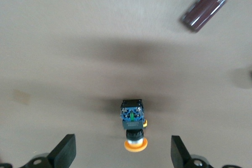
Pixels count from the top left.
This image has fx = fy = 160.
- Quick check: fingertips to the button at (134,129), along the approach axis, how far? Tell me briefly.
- 9.5 centimetres in the pointing direction.
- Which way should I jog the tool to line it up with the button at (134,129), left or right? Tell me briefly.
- Right, no doubt.
